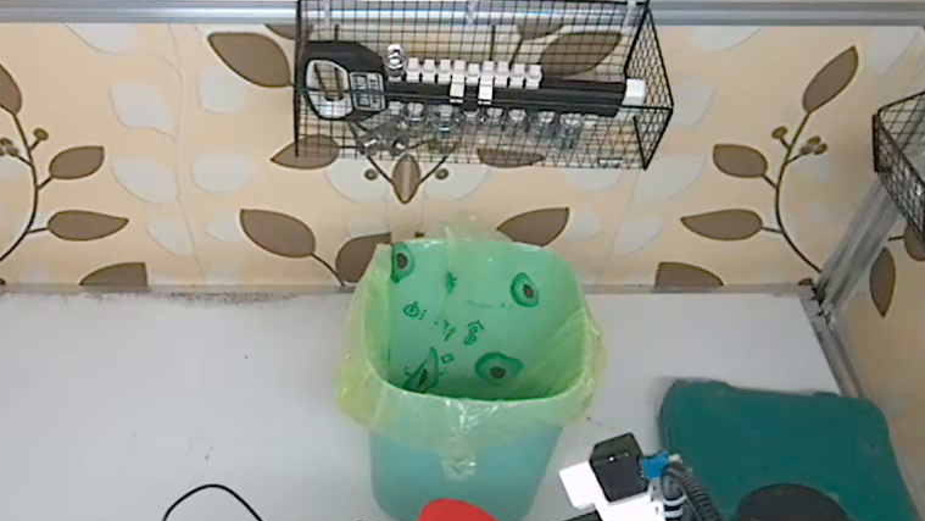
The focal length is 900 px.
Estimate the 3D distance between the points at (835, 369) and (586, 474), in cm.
78.5
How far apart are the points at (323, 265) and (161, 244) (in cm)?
22.0
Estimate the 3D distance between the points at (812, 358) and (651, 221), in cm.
27.3
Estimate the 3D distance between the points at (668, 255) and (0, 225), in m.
0.894
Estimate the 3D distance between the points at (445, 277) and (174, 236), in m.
0.421
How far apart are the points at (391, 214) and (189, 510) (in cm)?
63.1
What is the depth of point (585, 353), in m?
0.819
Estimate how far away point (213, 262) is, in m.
1.224
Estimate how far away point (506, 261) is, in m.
0.917
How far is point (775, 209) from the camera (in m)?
1.161
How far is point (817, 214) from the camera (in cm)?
116.1
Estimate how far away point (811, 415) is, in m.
1.047
